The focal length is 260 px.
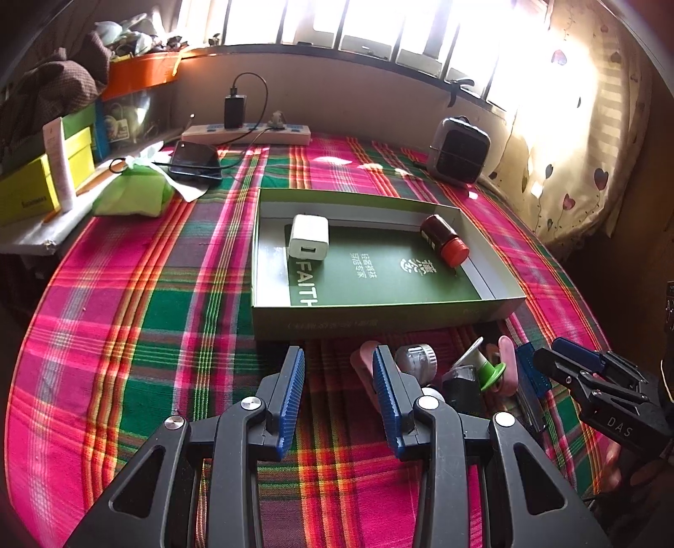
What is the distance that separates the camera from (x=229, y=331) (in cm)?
16.6

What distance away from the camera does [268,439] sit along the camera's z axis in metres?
0.07

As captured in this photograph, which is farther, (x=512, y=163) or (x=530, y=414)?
(x=512, y=163)

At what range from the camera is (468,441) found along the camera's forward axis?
2.46 inches

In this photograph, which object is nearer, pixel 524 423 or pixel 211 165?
pixel 524 423

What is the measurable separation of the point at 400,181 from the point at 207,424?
1.419ft

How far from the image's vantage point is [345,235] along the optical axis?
258mm

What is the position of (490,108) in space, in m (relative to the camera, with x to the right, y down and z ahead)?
(0.436, -0.501, 0.507)

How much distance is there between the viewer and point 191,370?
14.1cm

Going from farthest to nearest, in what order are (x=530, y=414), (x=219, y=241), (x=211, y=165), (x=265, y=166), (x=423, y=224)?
(x=265, y=166), (x=211, y=165), (x=423, y=224), (x=219, y=241), (x=530, y=414)

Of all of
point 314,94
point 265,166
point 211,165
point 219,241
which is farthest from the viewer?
point 314,94

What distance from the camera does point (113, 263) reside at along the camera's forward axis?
17.8 cm

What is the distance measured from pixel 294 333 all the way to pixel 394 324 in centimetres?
6.9

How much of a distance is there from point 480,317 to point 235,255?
0.730 feet

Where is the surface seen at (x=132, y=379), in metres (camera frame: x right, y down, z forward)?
(-0.133, 0.061, 0.123)

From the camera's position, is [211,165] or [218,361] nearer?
[218,361]

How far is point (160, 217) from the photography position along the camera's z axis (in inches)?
9.13

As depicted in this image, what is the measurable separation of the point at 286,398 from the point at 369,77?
2.194ft

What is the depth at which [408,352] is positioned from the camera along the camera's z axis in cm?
15.2

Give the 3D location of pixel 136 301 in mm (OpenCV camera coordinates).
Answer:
(-158, 12, 162)

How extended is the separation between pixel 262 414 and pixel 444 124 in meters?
0.53

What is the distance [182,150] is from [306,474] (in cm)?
41.8

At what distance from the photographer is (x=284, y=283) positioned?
0.20 metres
